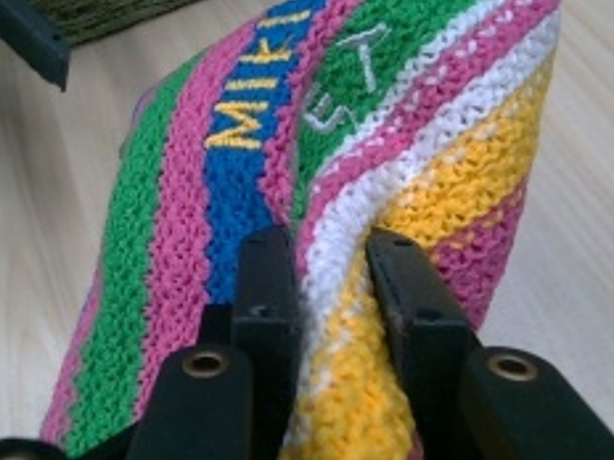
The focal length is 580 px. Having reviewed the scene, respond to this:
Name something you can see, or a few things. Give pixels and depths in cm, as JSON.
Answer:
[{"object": "cloth", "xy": [342, 122], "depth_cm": 9.6}]

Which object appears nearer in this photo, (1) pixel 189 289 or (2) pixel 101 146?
(1) pixel 189 289

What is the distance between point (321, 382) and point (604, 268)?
0.20 m

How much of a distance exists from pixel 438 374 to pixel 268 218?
0.04 metres

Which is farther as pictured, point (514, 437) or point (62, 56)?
point (62, 56)

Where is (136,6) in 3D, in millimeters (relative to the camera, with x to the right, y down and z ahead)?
(-97, -127, 319)

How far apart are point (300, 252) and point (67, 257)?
20.5 centimetres

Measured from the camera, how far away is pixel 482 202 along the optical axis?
0.311 feet

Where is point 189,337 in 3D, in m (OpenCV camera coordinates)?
(-0.020, 0.018, 0.098)

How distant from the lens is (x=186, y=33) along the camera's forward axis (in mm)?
322

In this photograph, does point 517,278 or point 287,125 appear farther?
point 517,278

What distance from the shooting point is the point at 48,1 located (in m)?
0.30

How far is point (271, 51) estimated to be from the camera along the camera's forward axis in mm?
103

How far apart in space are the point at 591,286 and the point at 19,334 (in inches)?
9.25

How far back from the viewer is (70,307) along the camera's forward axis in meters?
0.24

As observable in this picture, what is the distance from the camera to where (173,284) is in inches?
3.99

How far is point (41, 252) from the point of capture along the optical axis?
260 mm

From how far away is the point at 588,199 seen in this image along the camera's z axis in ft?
0.81
